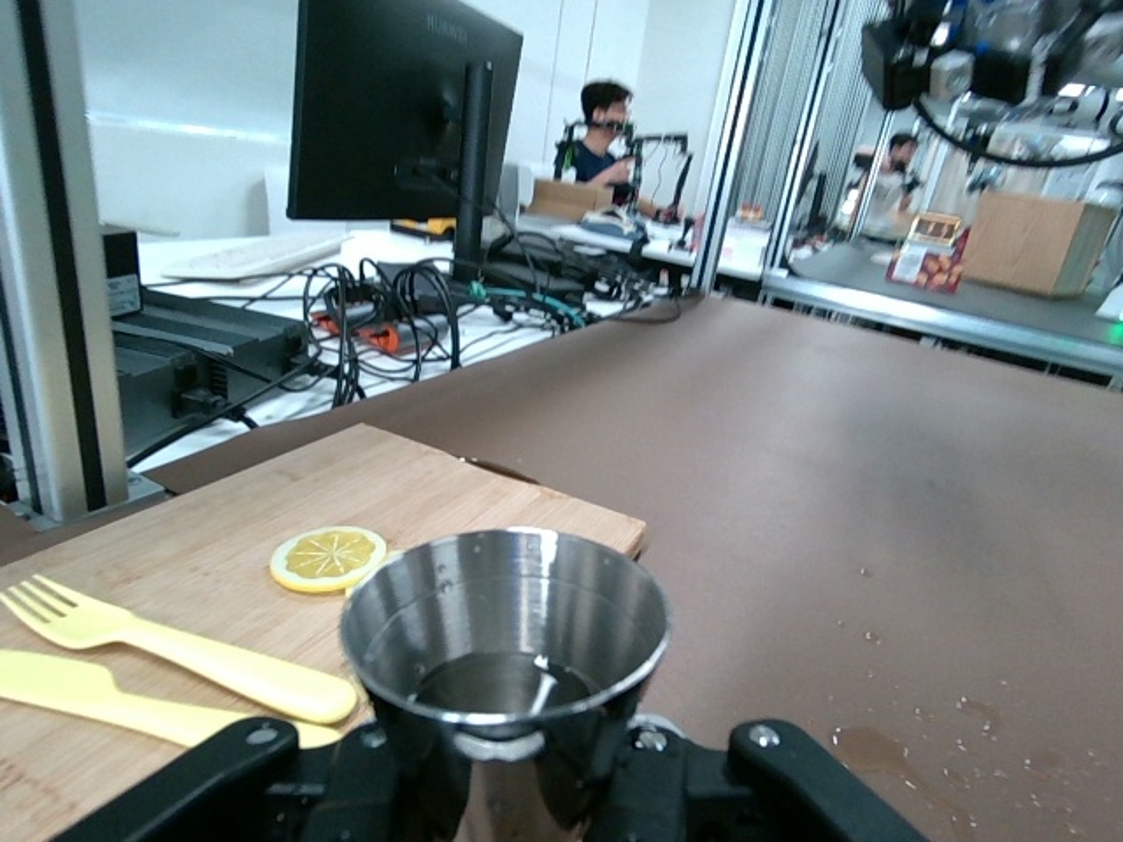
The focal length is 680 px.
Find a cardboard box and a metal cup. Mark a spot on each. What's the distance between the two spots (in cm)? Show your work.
Cardboard box: pixel (558, 200), depth ≈ 257.7 cm
Metal cup: pixel (504, 649), depth ≈ 13.6 cm
Difference in the image plane ≈ 90.8 cm
Depth difference = 257.7 - 13.6 = 244.1 cm
Total distance = √(difference in the image plane² + depth difference²) = √(90.8² + 244.1²) = 260.4 cm
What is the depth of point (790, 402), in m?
0.809
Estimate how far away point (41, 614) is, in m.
0.283
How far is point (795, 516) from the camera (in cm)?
53.1
